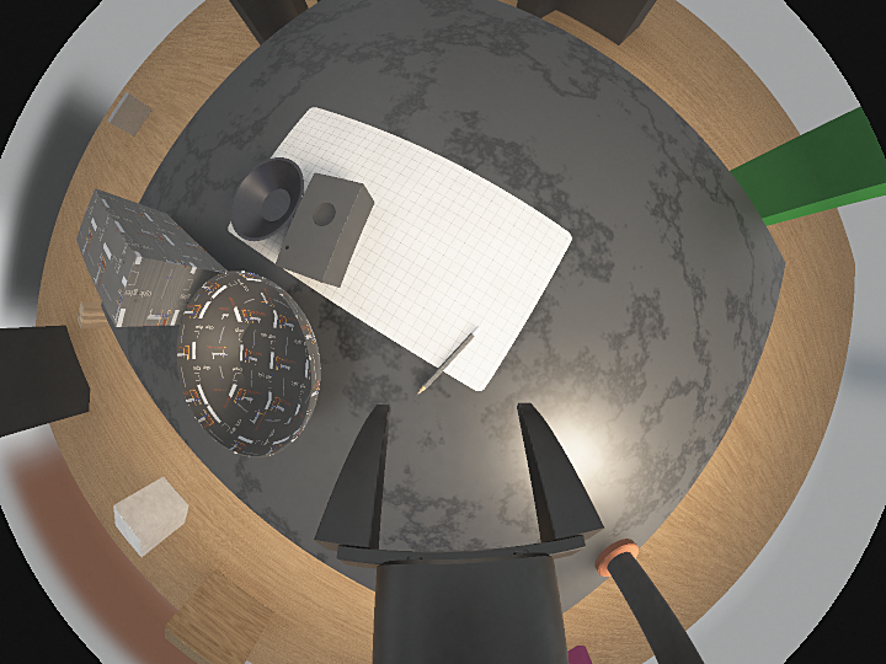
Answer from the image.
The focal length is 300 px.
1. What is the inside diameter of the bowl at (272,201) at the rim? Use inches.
about 4.7 in
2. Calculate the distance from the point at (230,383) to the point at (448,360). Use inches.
about 12.8 in
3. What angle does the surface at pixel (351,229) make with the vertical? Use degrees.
about 0°
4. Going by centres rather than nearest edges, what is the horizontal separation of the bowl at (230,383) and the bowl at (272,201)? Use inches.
about 8.9 in
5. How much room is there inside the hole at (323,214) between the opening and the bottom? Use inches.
about 0.3 in
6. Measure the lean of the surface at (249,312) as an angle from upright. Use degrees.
about 46°
